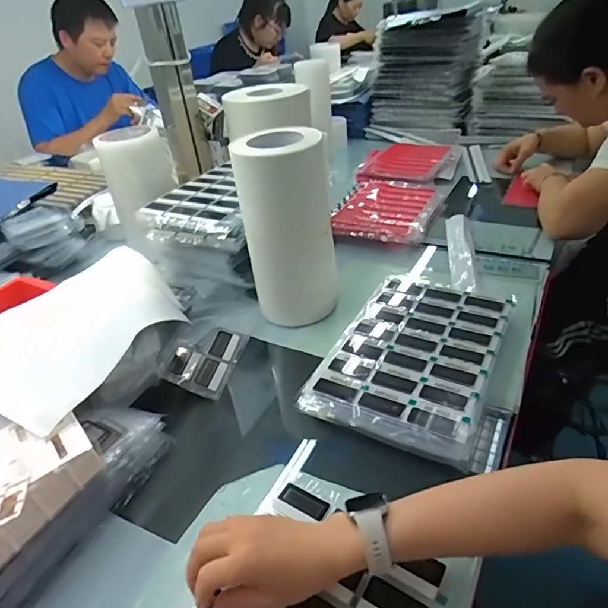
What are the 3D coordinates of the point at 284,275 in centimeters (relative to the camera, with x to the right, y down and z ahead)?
(-3.1, -4.4, 73.0)

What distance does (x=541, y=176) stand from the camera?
1.14m

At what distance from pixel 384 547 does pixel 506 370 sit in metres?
0.33

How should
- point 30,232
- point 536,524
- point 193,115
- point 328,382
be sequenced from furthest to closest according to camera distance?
point 193,115
point 30,232
point 328,382
point 536,524

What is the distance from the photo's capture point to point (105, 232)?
42.17 inches

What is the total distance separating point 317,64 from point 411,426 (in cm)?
104.0

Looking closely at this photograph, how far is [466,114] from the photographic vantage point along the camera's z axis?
1.62m

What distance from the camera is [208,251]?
764 mm

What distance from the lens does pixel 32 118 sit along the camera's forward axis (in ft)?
5.57

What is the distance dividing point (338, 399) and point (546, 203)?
691 millimetres

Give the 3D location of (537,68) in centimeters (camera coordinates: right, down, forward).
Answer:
(62.3, -62.8, 123.7)

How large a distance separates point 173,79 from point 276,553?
0.98 m

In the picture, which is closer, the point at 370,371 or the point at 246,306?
the point at 370,371

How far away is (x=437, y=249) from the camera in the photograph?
2.970 ft

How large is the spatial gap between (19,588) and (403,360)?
1.557 ft

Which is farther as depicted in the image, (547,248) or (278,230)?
(547,248)

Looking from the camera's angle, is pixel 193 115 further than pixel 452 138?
No

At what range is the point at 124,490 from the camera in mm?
520

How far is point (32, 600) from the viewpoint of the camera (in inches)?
17.18

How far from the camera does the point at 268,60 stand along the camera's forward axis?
2608 millimetres

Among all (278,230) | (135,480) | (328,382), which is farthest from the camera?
(278,230)

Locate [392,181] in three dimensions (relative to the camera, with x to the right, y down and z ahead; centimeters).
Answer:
(21.7, -30.0, 113.9)

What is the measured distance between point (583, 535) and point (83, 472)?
1.500 feet
